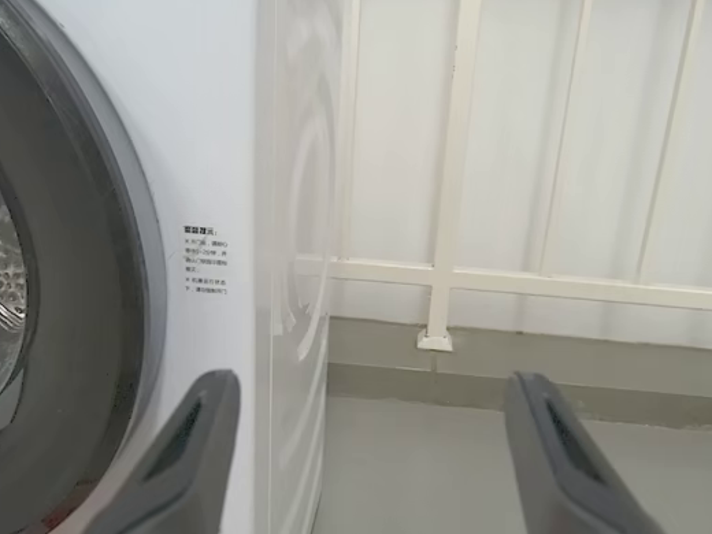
<question>Between the point at (703, 158) and the point at (664, 117), how far is it (m)?</question>
<answer>0.12</answer>
<question>Okay, the point at (703, 158) versus the point at (683, 511): which one's closer to the camera?</question>
<answer>point at (683, 511)</answer>
<question>Camera-to-point at (612, 3) range (m)?</question>
<answer>1.37</answer>
